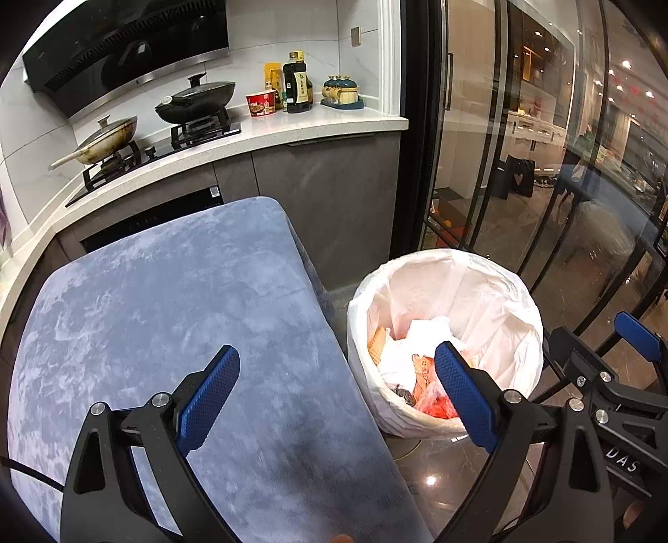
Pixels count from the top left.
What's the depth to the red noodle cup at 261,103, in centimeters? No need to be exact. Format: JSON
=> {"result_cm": 87}
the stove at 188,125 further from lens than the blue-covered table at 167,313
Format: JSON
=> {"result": true}
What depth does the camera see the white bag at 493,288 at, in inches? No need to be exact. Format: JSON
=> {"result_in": 13}
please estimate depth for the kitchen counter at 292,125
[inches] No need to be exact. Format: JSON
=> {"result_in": 27}
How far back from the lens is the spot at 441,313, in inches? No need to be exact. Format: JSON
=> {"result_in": 16}
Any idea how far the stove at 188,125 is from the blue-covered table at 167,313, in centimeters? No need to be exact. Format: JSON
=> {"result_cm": 86}
